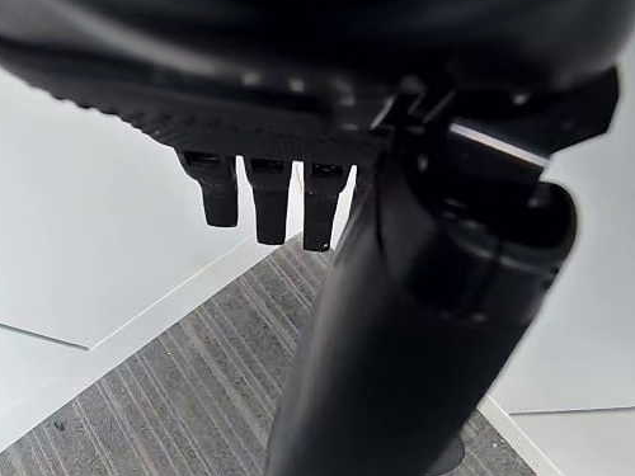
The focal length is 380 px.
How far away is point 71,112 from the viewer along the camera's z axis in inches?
14.01

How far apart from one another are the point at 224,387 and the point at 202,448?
3.63 inches

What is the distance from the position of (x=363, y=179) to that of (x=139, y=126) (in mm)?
42

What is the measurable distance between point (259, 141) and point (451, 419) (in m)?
0.062

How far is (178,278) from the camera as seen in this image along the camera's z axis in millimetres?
619

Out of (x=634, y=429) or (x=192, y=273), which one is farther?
(x=192, y=273)

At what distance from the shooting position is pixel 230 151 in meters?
0.081

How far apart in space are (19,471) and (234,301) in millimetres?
419

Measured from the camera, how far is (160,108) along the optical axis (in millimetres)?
60

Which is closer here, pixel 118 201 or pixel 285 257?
pixel 118 201

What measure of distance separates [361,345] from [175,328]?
678mm

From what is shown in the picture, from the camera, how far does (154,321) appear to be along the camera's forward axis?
25.69 inches

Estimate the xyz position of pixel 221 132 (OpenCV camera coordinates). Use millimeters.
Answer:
(-17, -19, 69)

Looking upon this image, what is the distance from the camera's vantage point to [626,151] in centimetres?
12.2

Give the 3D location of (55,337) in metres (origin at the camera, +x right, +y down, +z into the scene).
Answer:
(-0.371, 0.141, 0.558)

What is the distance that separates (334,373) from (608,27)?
6.1 centimetres

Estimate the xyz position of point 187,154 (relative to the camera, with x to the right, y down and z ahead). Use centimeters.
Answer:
(-3.5, -2.2, 10.6)

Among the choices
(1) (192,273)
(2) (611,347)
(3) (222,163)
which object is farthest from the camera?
(1) (192,273)

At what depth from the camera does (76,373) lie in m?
0.627

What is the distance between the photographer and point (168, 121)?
0.216 ft

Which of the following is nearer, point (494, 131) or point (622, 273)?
point (494, 131)

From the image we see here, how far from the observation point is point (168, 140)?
81mm

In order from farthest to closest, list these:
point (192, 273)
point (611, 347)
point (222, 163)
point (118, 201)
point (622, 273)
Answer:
point (192, 273), point (118, 201), point (611, 347), point (622, 273), point (222, 163)
